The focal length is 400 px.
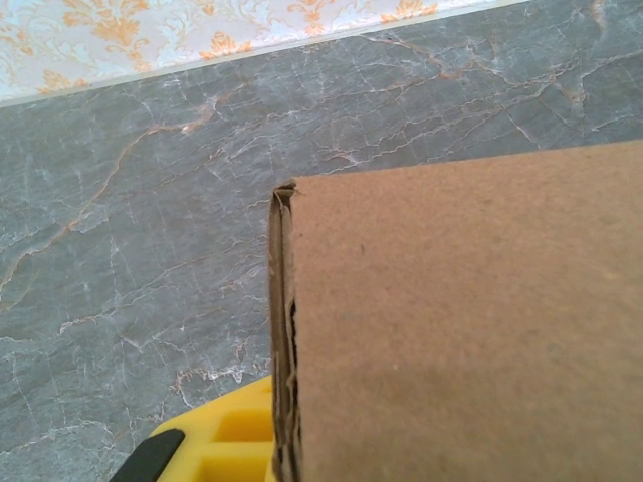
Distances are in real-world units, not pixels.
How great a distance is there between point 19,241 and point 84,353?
97 millimetres

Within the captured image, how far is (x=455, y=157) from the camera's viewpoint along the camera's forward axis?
22.9cm

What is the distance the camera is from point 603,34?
0.25 metres

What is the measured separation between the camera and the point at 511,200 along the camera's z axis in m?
0.06

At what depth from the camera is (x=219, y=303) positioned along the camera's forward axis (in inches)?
8.57

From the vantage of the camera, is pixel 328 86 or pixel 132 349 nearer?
pixel 132 349

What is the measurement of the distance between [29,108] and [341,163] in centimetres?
24.9

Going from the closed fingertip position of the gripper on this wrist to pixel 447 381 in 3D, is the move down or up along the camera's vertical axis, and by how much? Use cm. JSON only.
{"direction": "up", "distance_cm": 1.7}

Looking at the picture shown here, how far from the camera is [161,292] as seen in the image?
22.5 cm

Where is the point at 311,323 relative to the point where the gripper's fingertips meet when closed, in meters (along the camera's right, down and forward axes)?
(-0.002, -0.023, -0.036)

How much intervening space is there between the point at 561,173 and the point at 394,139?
183 mm

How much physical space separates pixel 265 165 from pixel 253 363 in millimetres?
119

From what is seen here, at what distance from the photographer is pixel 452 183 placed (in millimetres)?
68

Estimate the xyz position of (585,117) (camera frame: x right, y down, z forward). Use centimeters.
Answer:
(15.5, -7.2, 22.6)

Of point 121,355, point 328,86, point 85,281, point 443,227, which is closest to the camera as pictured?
point 443,227

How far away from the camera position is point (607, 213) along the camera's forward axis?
0.06 metres

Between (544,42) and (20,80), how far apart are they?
385 millimetres

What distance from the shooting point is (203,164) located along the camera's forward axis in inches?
10.03

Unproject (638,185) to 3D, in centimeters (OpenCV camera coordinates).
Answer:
(5.0, -0.9, 6.1)

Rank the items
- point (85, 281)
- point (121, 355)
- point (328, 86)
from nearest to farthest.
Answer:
1. point (121, 355)
2. point (85, 281)
3. point (328, 86)

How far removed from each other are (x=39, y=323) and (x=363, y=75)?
0.25 m

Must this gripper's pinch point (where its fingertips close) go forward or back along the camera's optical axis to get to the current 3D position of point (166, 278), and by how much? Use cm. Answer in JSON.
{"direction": "forward", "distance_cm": 13.5}

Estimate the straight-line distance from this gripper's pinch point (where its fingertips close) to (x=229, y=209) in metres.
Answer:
0.16

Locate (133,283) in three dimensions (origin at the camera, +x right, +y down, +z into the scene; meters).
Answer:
(-0.107, 0.024, 0.230)

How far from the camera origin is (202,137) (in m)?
0.26

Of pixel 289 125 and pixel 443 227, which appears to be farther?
pixel 289 125

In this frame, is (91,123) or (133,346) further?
(91,123)
